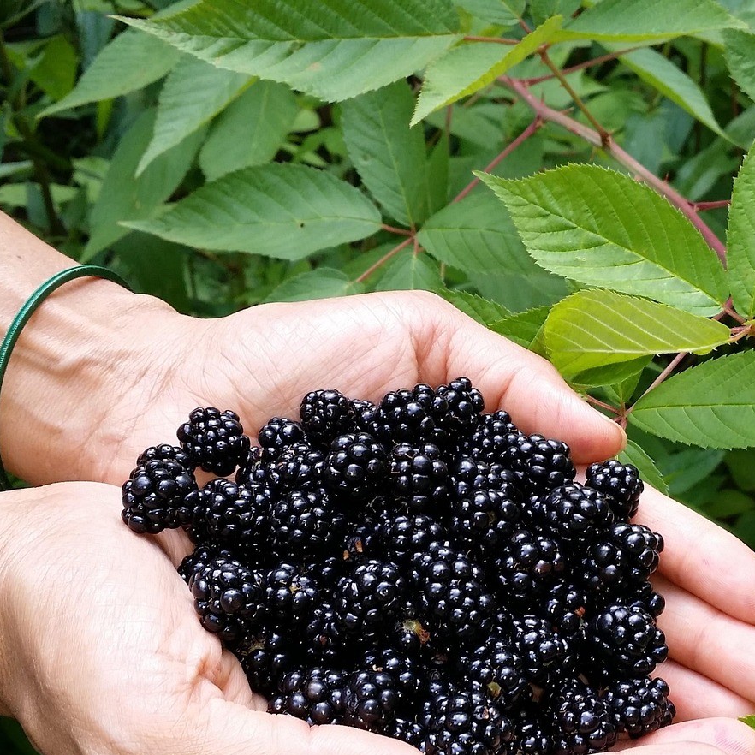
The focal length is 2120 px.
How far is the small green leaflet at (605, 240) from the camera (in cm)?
49.2
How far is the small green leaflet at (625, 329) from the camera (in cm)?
47.7
